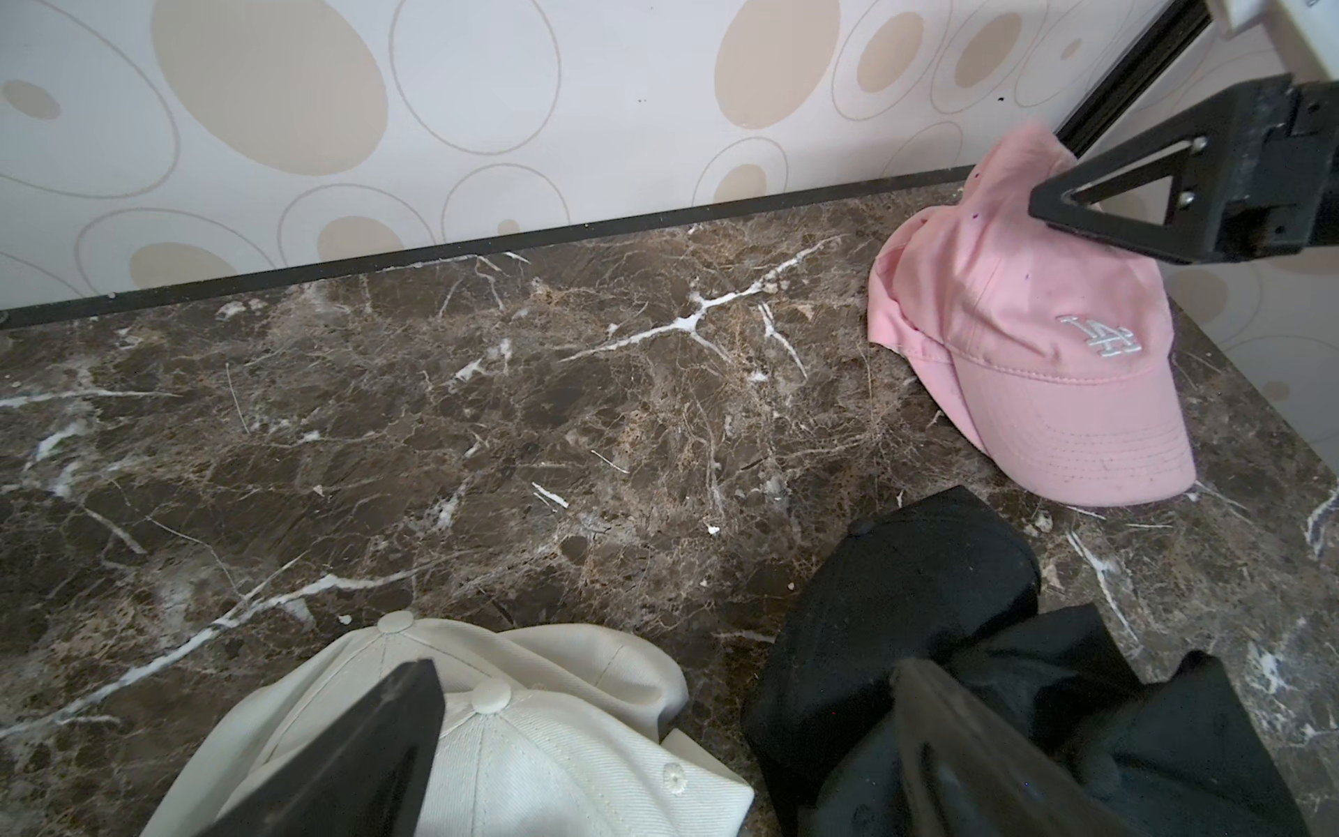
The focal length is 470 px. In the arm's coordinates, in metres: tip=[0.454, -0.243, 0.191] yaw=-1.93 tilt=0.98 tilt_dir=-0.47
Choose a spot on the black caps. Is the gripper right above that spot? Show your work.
Black caps: at (906, 616)
Going straight down, the gripper lands at: (617, 686)
Offset right in the image ≈ 0.129 m
Offset up in the image ≈ 0.026 m
Image right, in the arm's axes = (cos(yaw), sin(yaw)) = (cos(-1.93), sin(-1.93)) = (-0.352, -0.936)
Image up, in the arm's axes = (-sin(yaw), cos(yaw)) = (0.936, -0.352)
Move = offset right * image right + offset up * image up = 0.129 * (-0.352, -0.936) + 0.026 * (0.936, -0.352) = (-0.021, -0.130) m
New position = tip + move = (0.454, -0.243) + (-0.021, -0.130) = (0.433, -0.373) m
Length of the move = sqrt((-0.021)^2 + (-0.130)^2) = 0.132 m
Lined up (within 0.02 m)? 0.132 >= 0.02, so no
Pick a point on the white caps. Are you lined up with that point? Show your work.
White caps: at (535, 725)
Going straight down, the gripper lands at: (617, 686)
Offset right in the image ≈ -0.032 m
Offset up in the image ≈ -0.012 m
Image right, in the arm's axes = (cos(yaw), sin(yaw)) = (cos(-1.93), sin(-1.93)) = (-0.352, -0.936)
Image up, in the arm's axes = (-sin(yaw), cos(yaw)) = (0.936, -0.352)
Move = offset right * image right + offset up * image up = -0.032 * (-0.352, -0.936) + (-0.012) * (0.936, -0.352) = (0.000, 0.034) m
New position = tip + move = (0.454, -0.243) + (0.000, 0.034) = (0.454, -0.209) m
Length of the move = sqrt(0.000^2 + 0.034^2) = 0.034 m
Lined up (within 0.02 m)? 0.034 >= 0.02, so no
